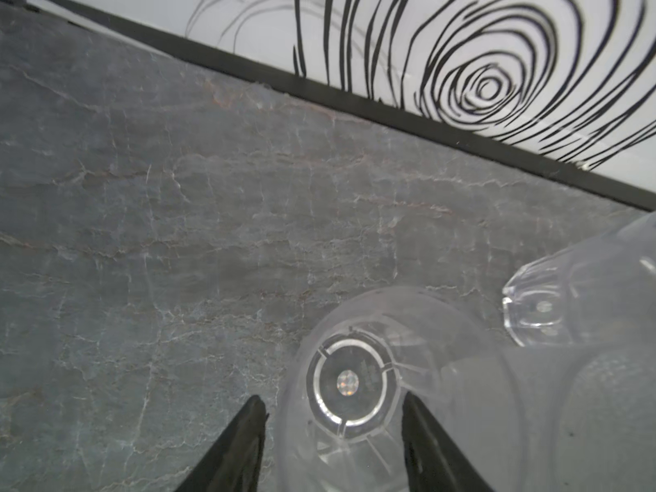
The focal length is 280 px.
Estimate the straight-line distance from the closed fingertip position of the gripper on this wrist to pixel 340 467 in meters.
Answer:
0.09

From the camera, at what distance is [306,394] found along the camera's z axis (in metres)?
0.17

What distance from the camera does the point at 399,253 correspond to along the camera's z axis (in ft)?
0.65

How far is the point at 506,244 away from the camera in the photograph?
212 mm

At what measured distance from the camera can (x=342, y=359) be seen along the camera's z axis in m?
0.17

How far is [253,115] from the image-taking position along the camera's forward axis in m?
0.21

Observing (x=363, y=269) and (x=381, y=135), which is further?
(x=381, y=135)

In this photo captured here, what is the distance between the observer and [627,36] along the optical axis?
0.18 m

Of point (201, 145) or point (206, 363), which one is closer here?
point (206, 363)

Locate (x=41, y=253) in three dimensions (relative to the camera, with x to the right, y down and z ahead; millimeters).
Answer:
(-168, 4, 166)

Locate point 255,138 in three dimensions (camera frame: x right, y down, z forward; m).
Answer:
(-0.053, -0.073, 0.204)

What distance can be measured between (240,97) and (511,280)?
0.796ft

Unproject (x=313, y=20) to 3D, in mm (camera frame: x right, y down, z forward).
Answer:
(-11, -161, 214)

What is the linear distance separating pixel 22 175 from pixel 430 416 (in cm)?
25.4

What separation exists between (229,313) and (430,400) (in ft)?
0.45

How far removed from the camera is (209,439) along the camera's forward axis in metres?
0.15

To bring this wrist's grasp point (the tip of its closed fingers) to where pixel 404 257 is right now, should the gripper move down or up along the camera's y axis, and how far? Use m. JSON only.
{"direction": "up", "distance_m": 0.044}

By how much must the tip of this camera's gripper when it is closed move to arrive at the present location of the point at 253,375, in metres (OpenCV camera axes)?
(-0.046, 0.020, 0.071)

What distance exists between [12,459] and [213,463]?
160 millimetres

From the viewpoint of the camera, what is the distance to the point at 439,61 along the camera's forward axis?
21.9cm

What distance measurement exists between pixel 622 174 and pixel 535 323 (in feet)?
0.65

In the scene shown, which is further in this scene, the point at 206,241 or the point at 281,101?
the point at 281,101

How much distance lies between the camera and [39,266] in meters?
0.16

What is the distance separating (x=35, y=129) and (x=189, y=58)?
115 mm

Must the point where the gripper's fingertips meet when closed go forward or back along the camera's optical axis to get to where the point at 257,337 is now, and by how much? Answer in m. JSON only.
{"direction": "forward", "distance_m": 0.077}

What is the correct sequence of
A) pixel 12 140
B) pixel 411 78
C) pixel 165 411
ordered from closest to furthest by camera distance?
pixel 165 411
pixel 12 140
pixel 411 78

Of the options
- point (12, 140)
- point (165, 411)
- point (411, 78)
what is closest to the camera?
point (165, 411)
